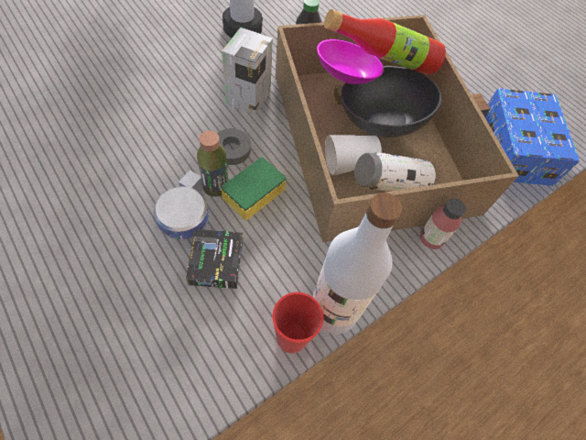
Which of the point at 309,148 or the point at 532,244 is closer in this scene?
the point at 309,148

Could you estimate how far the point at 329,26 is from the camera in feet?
2.280

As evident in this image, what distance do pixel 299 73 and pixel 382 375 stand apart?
953 millimetres

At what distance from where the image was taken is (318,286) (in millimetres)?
570

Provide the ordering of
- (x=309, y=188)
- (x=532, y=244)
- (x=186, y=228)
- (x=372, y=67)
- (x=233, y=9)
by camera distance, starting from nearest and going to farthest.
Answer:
(x=186, y=228) < (x=309, y=188) < (x=372, y=67) < (x=233, y=9) < (x=532, y=244)

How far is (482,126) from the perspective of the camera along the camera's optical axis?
0.721 meters

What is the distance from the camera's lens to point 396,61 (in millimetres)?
764

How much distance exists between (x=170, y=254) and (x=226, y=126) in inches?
11.10

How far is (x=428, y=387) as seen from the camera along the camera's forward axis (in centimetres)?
134.2

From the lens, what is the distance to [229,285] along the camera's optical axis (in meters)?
0.651

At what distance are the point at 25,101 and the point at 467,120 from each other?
32.51 inches

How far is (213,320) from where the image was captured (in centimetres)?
63.5

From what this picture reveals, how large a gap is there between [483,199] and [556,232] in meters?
1.201

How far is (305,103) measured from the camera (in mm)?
707

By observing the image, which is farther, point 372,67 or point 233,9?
point 233,9

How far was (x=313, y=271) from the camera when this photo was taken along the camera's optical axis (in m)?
0.687

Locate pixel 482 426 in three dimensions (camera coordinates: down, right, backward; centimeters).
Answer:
(62.6, 57.3, -129.6)

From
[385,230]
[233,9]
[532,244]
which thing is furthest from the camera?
[532,244]

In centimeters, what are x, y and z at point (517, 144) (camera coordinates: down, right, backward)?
(-13.3, 39.7, -75.5)

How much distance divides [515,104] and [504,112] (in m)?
0.035

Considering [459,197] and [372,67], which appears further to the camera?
[372,67]

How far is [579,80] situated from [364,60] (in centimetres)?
54.0

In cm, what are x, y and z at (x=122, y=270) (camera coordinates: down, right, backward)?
(7.9, -26.5, -66.3)
